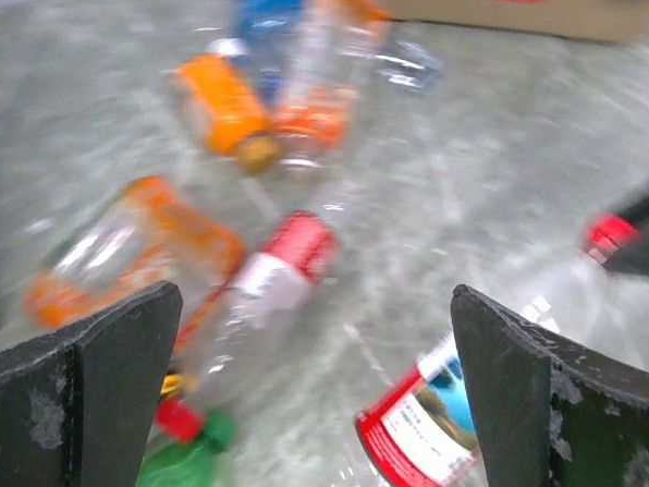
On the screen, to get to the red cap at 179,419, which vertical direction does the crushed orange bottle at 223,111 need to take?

down

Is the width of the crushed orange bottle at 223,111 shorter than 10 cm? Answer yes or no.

yes

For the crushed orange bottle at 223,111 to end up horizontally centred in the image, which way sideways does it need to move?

right

